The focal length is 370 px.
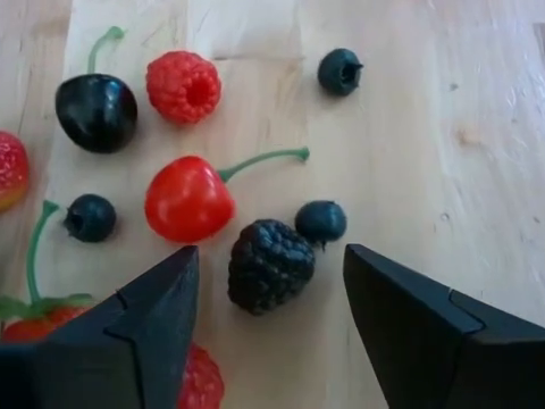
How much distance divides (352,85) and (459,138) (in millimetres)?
41

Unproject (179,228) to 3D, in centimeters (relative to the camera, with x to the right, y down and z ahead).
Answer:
(-2.6, 0.7, 10.3)

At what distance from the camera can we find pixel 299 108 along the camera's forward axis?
5.17 inches

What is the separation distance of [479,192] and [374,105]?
4.5cm

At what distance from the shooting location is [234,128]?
5.04 inches

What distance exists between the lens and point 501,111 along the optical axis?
13.5cm

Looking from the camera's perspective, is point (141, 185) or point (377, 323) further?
point (141, 185)

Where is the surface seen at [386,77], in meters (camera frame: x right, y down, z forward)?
(0.041, -0.046, 0.136)

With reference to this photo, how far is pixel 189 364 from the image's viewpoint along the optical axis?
96 millimetres

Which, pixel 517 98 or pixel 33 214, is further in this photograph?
pixel 517 98

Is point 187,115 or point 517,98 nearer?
point 187,115

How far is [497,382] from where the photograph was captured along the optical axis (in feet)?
0.19

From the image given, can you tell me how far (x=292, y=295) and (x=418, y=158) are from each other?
64 mm

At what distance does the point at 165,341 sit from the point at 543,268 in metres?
0.12

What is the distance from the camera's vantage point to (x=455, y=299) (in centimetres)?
7.6

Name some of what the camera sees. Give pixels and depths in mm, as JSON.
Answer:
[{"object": "blackberry", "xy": [270, 265], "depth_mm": 99}, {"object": "table", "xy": [452, 170], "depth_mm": 128}]

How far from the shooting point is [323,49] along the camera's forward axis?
13.9 centimetres

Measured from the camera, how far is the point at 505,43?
143 millimetres
